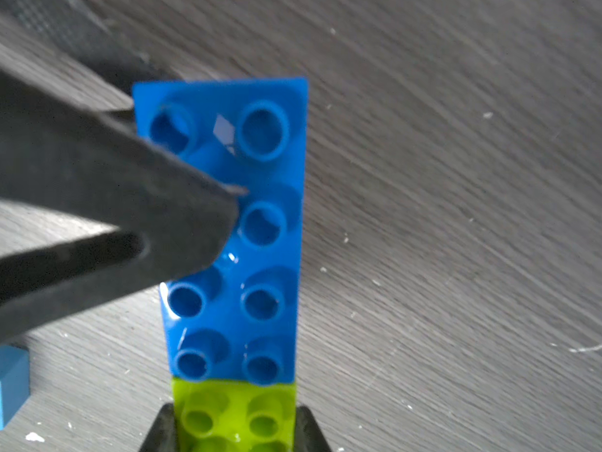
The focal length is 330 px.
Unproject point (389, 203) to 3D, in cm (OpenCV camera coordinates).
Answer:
(3.1, -0.7, 12.5)

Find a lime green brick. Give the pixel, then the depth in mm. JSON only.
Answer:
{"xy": [236, 432], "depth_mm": 76}

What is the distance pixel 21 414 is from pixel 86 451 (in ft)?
0.13

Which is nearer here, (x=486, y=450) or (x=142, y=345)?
(x=142, y=345)

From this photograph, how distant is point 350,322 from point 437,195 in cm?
5.7

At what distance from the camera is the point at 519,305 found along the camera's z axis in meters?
0.14

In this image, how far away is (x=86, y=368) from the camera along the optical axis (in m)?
0.15

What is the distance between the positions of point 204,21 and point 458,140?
9.0cm

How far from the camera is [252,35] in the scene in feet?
0.34

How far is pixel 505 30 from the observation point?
0.11 meters

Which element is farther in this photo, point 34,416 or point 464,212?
point 34,416

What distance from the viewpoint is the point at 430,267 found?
0.439 feet

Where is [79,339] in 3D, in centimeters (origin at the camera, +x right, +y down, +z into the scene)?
(-10.6, 5.1, 14.2)

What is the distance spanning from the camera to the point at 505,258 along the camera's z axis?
0.13 m

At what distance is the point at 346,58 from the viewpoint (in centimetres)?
10.8

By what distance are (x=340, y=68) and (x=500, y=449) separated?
0.572ft

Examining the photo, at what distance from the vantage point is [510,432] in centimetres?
16.3
